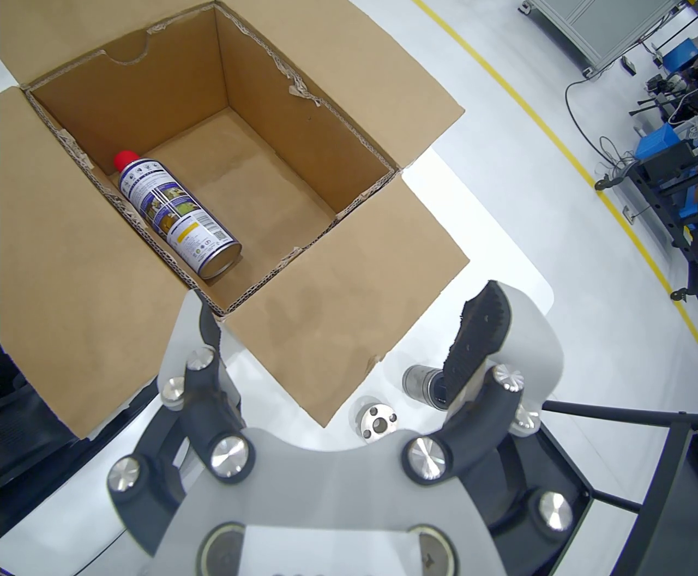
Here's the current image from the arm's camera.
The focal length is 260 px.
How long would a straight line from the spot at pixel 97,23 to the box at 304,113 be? About 23.0 centimeters.
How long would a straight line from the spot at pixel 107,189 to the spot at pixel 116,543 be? About 45.1 centimeters.
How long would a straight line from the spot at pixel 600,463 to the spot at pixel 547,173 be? About 168.5 centimeters.
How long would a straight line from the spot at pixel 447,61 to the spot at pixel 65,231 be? About 225.6 centimeters.
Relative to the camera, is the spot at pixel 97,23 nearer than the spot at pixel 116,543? Yes.
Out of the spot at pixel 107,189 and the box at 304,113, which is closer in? The spot at pixel 107,189.
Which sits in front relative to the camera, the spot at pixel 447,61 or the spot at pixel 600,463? The spot at pixel 600,463.
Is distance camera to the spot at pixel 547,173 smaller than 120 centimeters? No.
